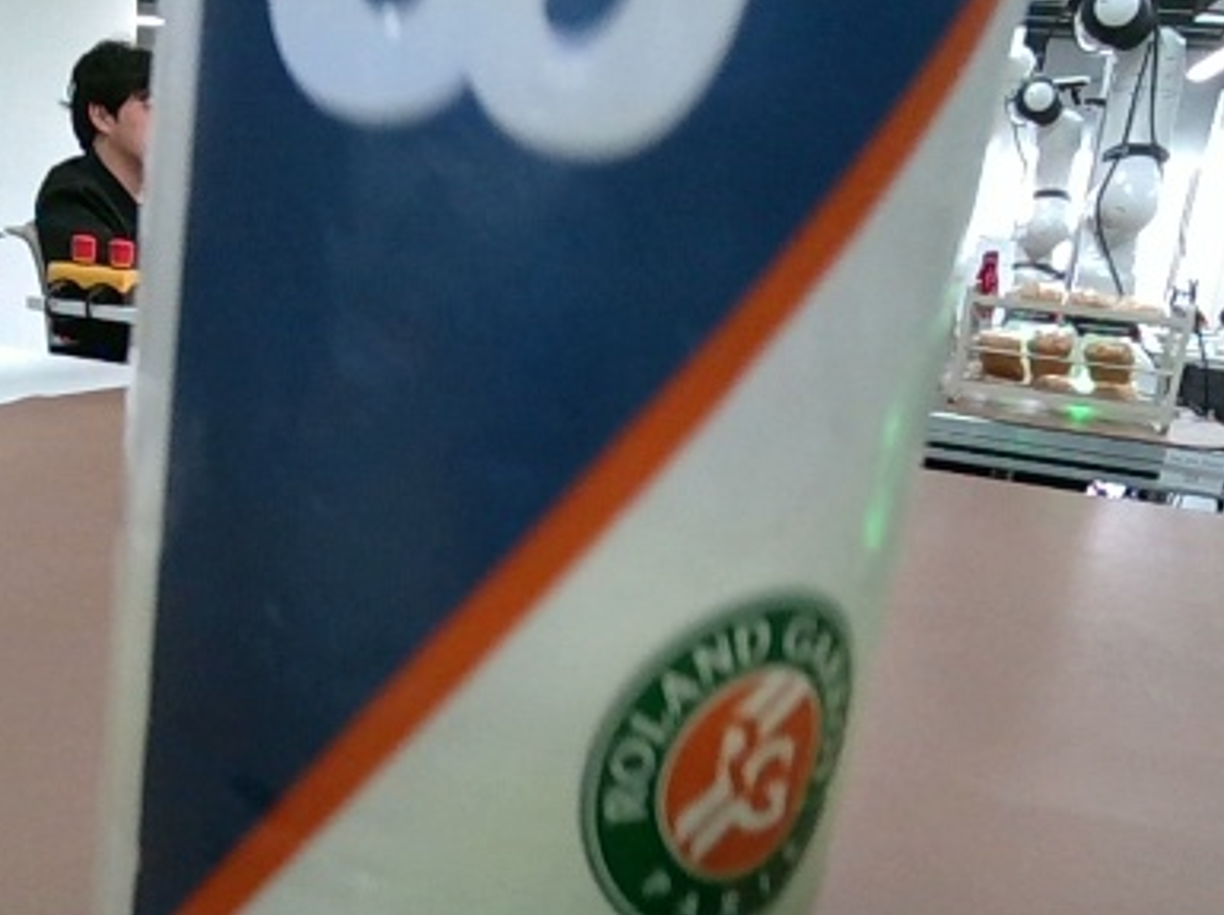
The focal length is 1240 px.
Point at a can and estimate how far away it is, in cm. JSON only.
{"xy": [577, 103], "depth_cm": 7.9}
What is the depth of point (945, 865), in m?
0.350
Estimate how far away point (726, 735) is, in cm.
9.6
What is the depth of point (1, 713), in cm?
37.9
